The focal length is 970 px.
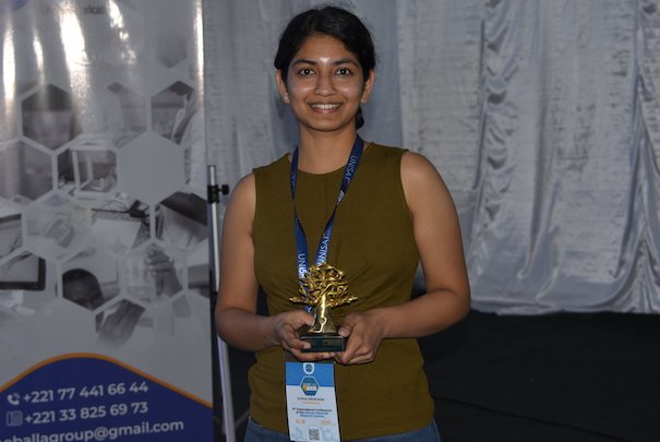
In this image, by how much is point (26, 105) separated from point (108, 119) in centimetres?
24

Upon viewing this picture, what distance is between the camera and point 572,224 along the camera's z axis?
618 centimetres

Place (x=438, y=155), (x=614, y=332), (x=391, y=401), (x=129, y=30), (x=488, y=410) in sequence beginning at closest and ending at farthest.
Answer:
(x=391, y=401) < (x=129, y=30) < (x=488, y=410) < (x=614, y=332) < (x=438, y=155)

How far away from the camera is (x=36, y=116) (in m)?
2.87

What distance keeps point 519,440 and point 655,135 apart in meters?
2.67

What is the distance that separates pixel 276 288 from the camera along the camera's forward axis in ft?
5.41

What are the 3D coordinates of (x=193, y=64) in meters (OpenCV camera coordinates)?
(-0.41, -0.47, 2.94)

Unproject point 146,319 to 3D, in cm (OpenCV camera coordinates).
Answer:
(-57, 30, 299)

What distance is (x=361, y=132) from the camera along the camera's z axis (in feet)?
22.8

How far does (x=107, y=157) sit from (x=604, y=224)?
3921mm

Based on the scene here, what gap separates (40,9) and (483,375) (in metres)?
2.87

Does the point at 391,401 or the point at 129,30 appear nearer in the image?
the point at 391,401

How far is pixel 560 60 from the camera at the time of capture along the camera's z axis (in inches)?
240

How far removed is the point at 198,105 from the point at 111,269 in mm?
566

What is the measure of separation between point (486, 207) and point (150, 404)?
155 inches

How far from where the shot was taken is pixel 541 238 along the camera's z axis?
6.30 m

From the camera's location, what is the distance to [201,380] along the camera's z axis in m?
3.04

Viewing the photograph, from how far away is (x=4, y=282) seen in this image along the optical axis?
287 cm

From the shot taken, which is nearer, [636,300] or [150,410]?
[150,410]

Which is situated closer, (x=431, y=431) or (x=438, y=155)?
(x=431, y=431)

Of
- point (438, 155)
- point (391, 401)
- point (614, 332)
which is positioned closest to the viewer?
point (391, 401)

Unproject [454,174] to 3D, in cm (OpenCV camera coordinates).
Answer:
(85, -32, 664)

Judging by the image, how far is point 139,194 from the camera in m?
2.96
